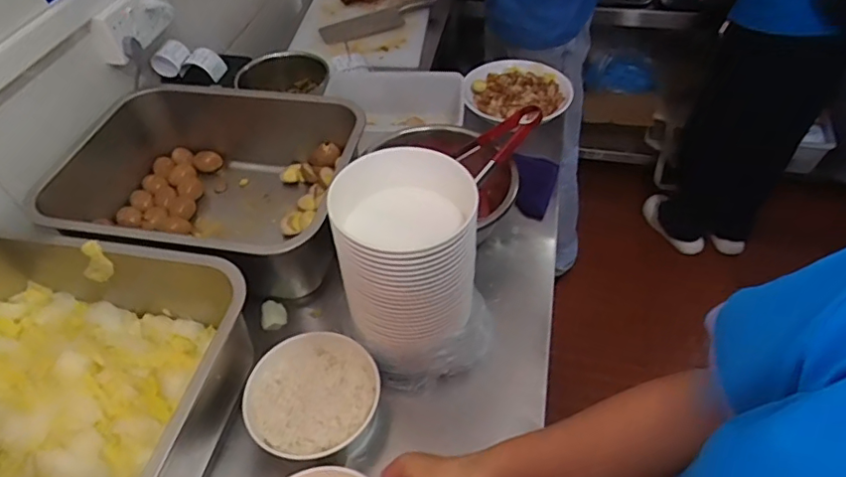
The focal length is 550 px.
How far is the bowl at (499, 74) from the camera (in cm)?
108.4
